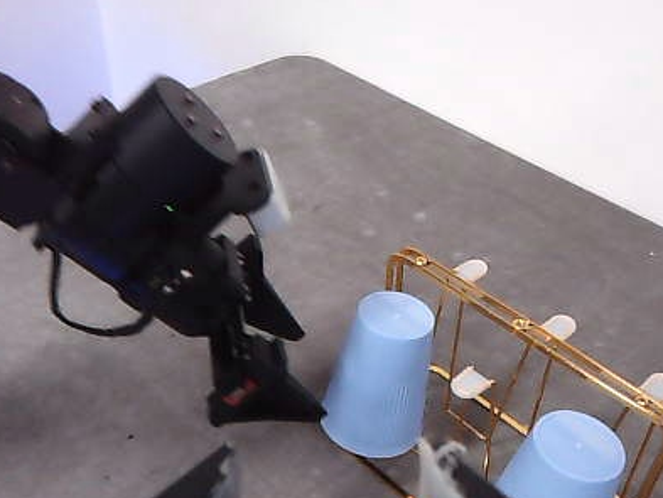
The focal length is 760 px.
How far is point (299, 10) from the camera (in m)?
1.134
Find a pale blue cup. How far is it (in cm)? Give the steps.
Location: (375, 395)
Edges: (367, 456), (387, 291)
Span in pixels = √((387 − 367)² + (456 − 291)²) = 166 px
Actual span ≈ 12.6 cm
Distance = focal length × actual span ÷ span in pixels = 760 × 12.6 ÷ 166 = 57.7 cm
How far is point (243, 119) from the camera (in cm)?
101.2
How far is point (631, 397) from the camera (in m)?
0.469
